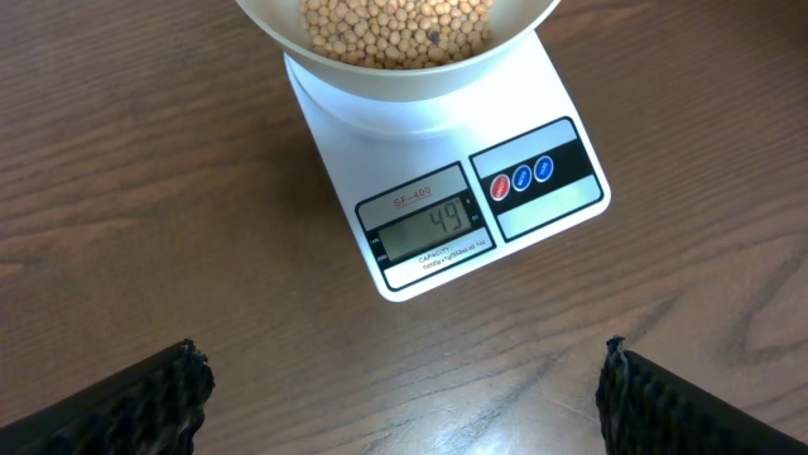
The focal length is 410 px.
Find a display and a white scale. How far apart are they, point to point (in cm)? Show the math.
Display: at (442, 221), depth ≈ 24.1 cm
White scale: at (467, 176), depth ≈ 24.3 cm
Gap across the image ≈ 3.1 cm
Depth gap = 24.3 − 24.1 = 0.2 cm
Distance = √(gap across the image² + depth gap²) = √(3.1² + 0.2²) = 3.1 cm
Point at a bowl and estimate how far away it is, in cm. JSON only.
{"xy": [408, 82], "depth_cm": 17.1}
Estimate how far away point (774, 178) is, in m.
0.265
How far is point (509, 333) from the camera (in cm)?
25.0
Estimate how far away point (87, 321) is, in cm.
24.6
